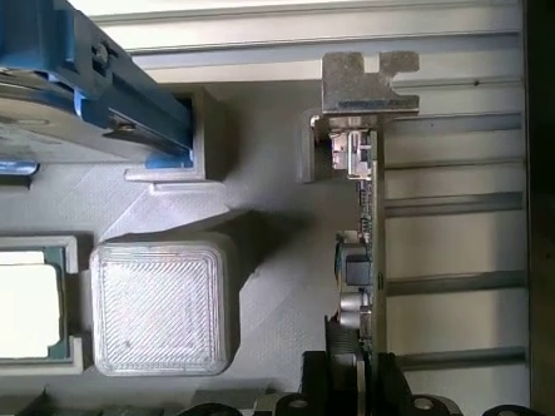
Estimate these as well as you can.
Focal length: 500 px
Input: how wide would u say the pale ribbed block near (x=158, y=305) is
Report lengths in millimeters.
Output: 29 mm.
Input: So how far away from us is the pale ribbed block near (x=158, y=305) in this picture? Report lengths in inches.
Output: 3.9 in.
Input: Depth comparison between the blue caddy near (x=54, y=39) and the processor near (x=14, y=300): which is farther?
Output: The processor.
